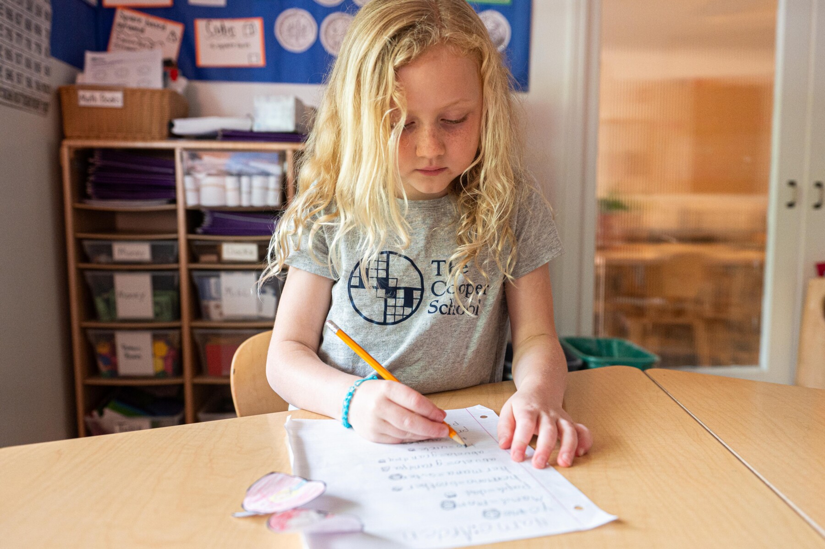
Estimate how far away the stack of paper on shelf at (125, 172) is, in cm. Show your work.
Edges: (87, 175), (174, 177)
Physical size ~ 29.8 cm
Size in the image = sqrt((174 - 87)**2 + (177 - 175)**2) = 87 px
Focal length ~ 570 px
Depth = focal length * physical size / size in the image = 570 * 29.8 / 87 = 195.2 cm
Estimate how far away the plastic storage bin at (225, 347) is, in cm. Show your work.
Edges: (193, 330), (263, 331)
Physical size ~ 25.0 cm
Size in the image = sqrt((263 - 193)**2 + (331 - 330)**2) = 70 px
Depth = focal length * physical size / size in the image = 570 * 25.0 / 70 = 203.6 cm
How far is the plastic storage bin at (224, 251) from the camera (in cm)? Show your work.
Edges: (192, 251), (266, 251)
Physical size ~ 26.1 cm
Size in the image = 266 - 192 = 74 px
Depth = focal length * physical size / size in the image = 570 * 26.1 / 74 = 201.0 cm
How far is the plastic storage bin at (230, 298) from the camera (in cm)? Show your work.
Edges: (198, 292), (279, 291)
Physical size ~ 28.5 cm
Size in the image = sqrt((279 - 198)**2 + (292 - 291)**2) = 81 px
Depth = focal length * physical size / size in the image = 570 * 28.5 / 81 = 200.6 cm
